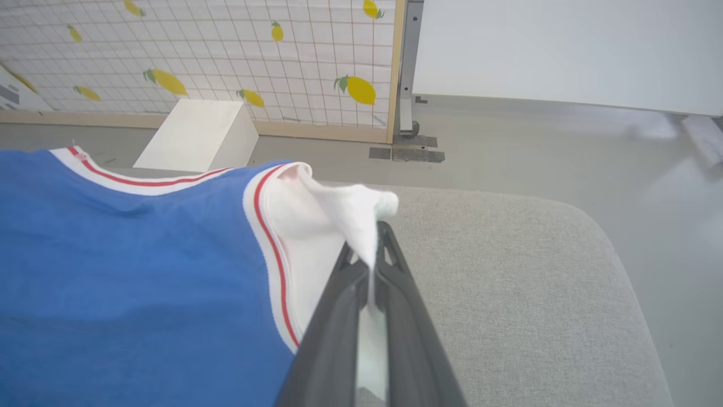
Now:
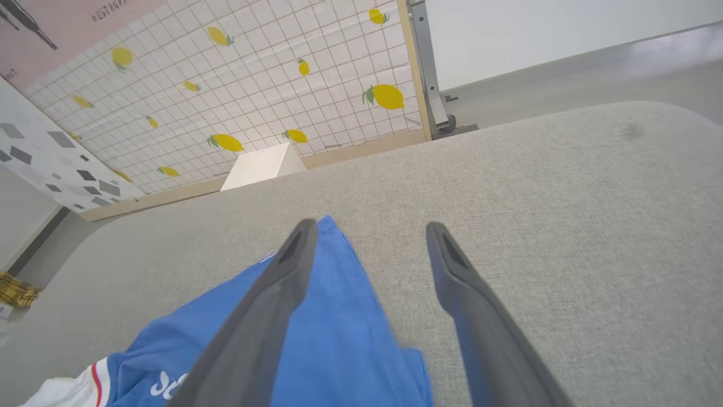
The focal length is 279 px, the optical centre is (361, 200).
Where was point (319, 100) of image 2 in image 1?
[287, 71]
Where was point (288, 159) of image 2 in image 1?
[238, 123]
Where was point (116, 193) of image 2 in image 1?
[14, 100]
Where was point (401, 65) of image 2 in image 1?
[382, 65]
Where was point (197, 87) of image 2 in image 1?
[142, 12]
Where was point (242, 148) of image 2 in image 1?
[185, 92]
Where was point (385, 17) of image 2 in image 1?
[380, 13]
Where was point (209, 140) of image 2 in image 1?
[145, 73]
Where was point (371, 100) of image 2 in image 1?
[343, 89]
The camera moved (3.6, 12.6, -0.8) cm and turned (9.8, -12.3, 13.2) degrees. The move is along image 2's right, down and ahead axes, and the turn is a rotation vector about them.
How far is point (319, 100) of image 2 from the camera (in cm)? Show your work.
In image 1: (287, 71)
Lens distortion: small
Without the rotation = (287, 71) rotated by (-9.8, 12.3, -13.2) degrees = (331, 140)
Disparity in y = 140 - 100 = 40 px
Pixels from centre = 140 - 200 = -60 px
Depth = (focal length * move down - pixels from centre * move ahead) / disparity = (279 * 12.6 - (-60) * (-0.8)) / 40 = (3515.4 - 48) / 40 = 3467.4 / 40 = 86.7 cm
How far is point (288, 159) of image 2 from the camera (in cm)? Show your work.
In image 1: (238, 123)
Lens distortion: small
Without the rotation = (238, 123) rotated by (-9.8, 12.3, -13.2) degrees = (298, 196)
Disparity in y = 196 - 159 = 37 px
Pixels from centre = 196 - 200 = -4 px
Depth = (focal length * move down - pixels from centre * move ahead) / disparity = (279 * 12.6 - (-4) * (-0.8)) / 37 = (3515.4 - 3.2) / 37 = 3512.2 / 37 = 94.9 cm
